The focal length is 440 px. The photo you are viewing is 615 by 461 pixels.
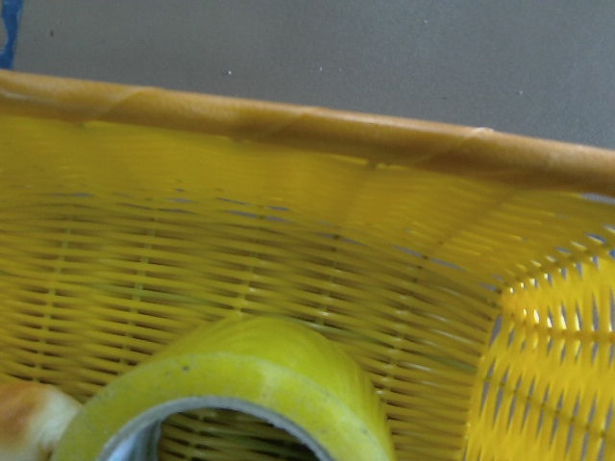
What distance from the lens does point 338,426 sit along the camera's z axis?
11.8 cm

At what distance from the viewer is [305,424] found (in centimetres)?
11.8

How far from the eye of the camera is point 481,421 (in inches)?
6.44

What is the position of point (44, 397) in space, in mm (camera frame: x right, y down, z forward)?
(-94, 60, 158)

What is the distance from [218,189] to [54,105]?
0.182 ft

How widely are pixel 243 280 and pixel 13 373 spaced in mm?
106

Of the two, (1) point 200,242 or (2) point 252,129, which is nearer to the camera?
(2) point 252,129

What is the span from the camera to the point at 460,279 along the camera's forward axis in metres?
0.167

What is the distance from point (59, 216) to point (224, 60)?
0.094 meters

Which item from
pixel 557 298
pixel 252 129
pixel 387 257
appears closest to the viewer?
pixel 252 129

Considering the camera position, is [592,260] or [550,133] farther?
[550,133]

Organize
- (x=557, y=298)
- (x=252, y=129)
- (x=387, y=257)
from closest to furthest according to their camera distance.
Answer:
1. (x=252, y=129)
2. (x=557, y=298)
3. (x=387, y=257)

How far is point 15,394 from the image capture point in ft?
0.515

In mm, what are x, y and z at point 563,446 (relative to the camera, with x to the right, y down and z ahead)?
(77, 66, 134)

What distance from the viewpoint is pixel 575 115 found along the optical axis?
0.175 metres

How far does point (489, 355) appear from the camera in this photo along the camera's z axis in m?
0.165

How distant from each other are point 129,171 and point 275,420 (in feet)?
0.308

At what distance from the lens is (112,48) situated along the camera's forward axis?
0.636 feet

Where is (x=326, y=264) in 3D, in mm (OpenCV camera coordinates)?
(7, 14, 174)

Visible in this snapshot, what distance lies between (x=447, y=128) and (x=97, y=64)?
15.8 cm

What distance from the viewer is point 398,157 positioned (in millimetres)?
116

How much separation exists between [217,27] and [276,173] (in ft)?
0.303

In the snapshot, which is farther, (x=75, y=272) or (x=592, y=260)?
(x=75, y=272)
